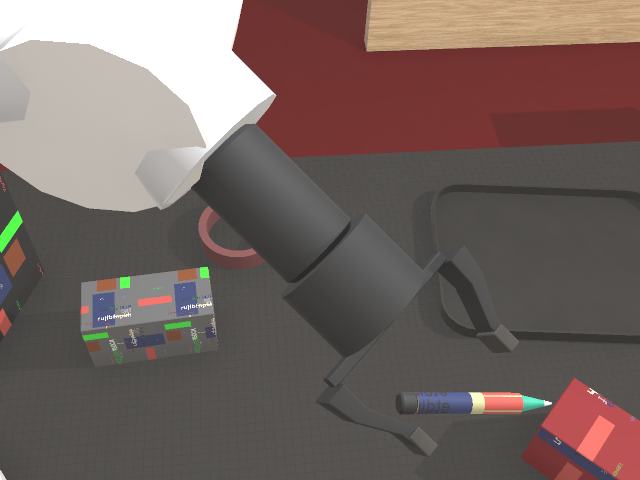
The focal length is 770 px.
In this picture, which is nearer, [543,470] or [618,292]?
[543,470]

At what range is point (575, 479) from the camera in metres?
0.715

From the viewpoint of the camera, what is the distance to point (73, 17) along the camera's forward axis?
321 millimetres

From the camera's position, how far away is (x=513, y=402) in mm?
409

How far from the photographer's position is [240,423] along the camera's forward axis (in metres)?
0.772

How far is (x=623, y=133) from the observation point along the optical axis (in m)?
1.966

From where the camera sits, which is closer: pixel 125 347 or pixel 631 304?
pixel 125 347

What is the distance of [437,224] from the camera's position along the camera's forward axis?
0.934 meters

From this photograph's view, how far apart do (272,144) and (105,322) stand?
43.0cm

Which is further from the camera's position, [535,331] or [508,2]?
[508,2]

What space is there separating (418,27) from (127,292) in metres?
1.519

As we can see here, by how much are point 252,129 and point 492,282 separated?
0.562 m

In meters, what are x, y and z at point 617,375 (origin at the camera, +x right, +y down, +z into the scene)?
(0.318, 0.145, 0.819)

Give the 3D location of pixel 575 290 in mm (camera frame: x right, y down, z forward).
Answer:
(294, 58, 881)

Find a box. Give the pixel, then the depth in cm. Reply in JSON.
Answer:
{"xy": [148, 316], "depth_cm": 75.8}

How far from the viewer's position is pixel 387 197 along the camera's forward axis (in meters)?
0.962

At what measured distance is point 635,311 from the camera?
86.6 centimetres

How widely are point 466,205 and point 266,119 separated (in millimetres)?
1082
